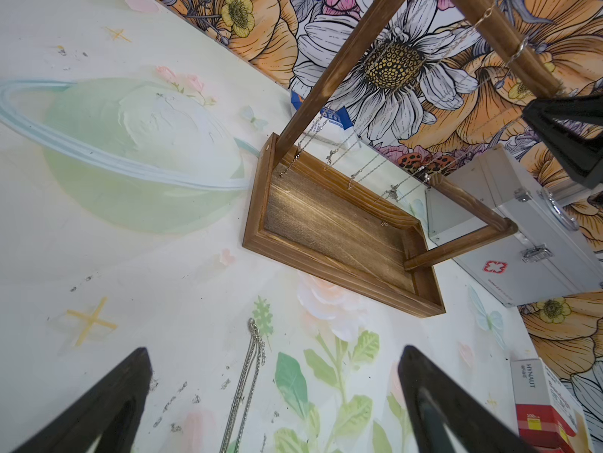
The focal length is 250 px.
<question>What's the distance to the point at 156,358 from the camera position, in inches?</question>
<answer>7.3 in</answer>
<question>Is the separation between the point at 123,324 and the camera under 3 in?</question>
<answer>nope</answer>
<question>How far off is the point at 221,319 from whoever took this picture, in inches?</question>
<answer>8.9 in</answer>
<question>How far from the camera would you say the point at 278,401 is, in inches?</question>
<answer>8.9 in</answer>
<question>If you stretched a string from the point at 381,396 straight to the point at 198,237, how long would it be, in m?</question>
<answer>0.259 m</answer>
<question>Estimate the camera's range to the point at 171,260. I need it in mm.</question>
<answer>221 mm</answer>
